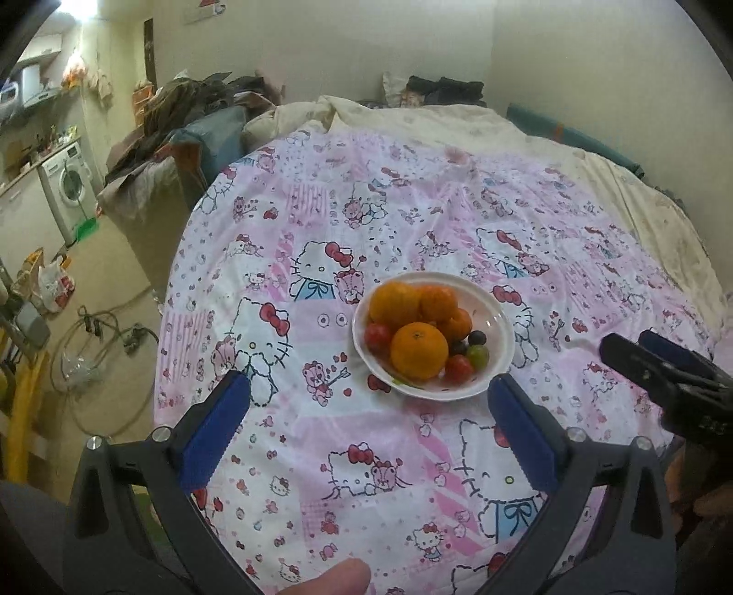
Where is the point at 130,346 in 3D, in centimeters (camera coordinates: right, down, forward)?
(-93.4, 20.7, 80.4)

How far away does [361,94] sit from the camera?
133.6 centimetres

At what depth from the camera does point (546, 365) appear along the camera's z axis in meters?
0.300

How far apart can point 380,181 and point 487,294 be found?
1.280 ft

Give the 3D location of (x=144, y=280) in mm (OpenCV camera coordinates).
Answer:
(-1073, -62, 1045)

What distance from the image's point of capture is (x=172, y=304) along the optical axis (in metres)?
0.332

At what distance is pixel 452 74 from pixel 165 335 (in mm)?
1965

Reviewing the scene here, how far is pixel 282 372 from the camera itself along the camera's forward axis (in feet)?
0.912

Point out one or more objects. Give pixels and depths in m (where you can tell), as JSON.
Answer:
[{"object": "pink Hello Kitty sheet", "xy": [367, 207], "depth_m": 0.521}, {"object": "cream quilt", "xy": [413, 119], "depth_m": 1.146}, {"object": "green grape", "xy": [478, 355], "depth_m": 0.296}, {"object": "floor", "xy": [92, 328]}, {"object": "white bowl", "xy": [497, 328], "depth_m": 0.334}, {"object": "washing machine", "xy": [69, 187]}]

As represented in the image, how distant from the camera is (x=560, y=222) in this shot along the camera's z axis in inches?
21.76

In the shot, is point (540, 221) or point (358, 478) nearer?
point (358, 478)

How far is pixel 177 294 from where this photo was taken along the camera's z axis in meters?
0.343

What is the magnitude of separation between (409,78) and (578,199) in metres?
1.258

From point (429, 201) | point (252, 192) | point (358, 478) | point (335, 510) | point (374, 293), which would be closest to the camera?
point (335, 510)

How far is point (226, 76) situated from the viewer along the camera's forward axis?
904mm

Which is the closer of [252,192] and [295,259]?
[295,259]

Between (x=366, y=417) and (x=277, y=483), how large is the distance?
0.361 ft

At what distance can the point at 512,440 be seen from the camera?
0.263ft
